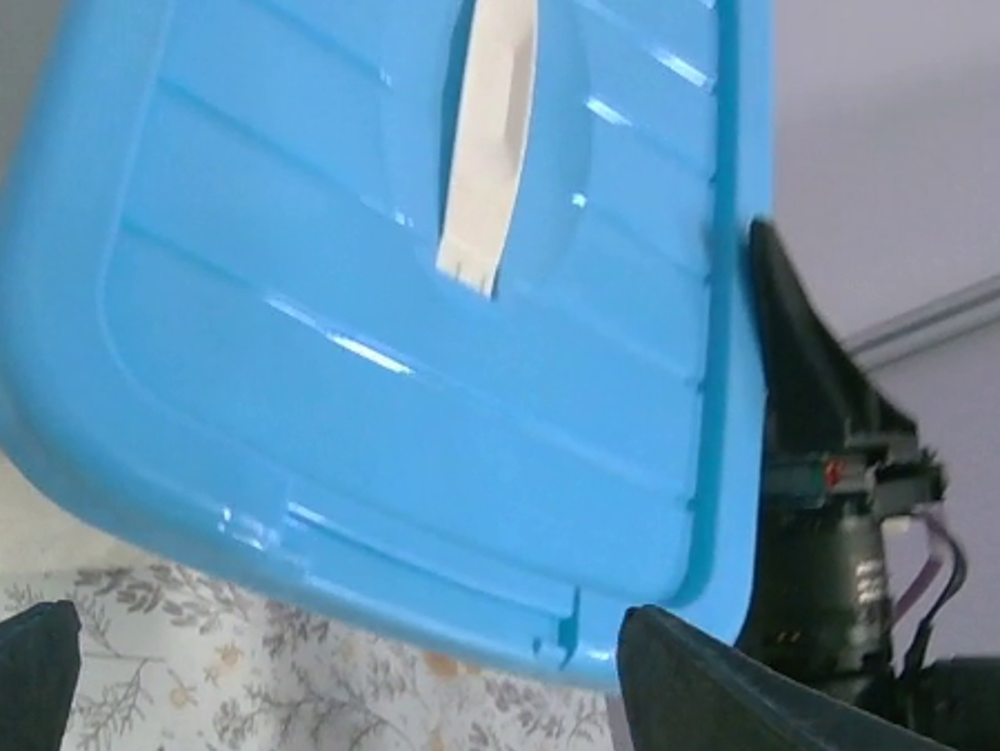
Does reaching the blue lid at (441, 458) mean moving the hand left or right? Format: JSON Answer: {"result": "right"}
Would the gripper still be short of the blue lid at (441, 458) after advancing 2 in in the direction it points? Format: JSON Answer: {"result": true}
